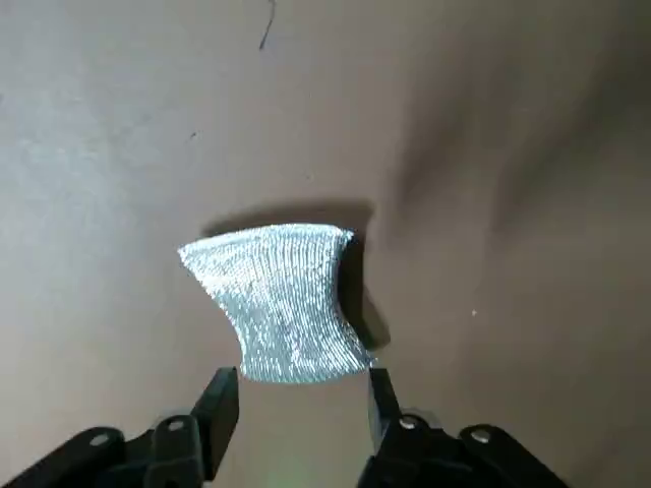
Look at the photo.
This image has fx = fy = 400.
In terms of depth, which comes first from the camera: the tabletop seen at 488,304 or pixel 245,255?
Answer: Pixel 245,255
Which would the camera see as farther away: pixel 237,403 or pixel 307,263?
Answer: Pixel 307,263
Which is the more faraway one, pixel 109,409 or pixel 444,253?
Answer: Pixel 109,409
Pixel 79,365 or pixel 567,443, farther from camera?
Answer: Pixel 567,443
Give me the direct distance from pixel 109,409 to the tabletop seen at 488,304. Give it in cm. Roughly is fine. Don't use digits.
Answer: Twenty-nine centimetres
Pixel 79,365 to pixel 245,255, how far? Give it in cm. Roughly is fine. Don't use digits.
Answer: Seventeen centimetres
